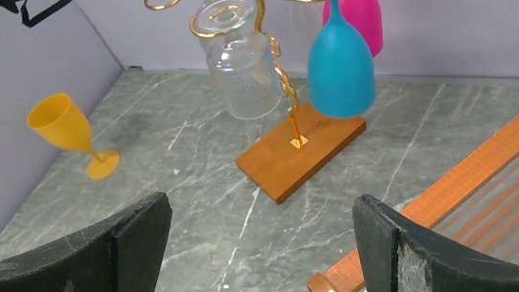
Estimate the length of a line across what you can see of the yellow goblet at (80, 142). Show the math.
Physical span ≈ 18.3 cm
Endpoints: (41, 103), (111, 173)
Span in the image = sqrt((111 - 41)^2 + (173 - 103)^2) = 99 px
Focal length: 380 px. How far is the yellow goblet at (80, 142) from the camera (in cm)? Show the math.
Depth = focal length * physical span / span in the image = 380 * 18.3 / 99 = 70.2 cm
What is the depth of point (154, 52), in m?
0.936
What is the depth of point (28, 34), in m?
0.775
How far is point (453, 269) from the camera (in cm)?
7.4
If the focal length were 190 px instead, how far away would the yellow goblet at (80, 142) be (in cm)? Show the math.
Depth = focal length * physical span / span in the image = 190 * 18.3 / 99 = 35.1 cm
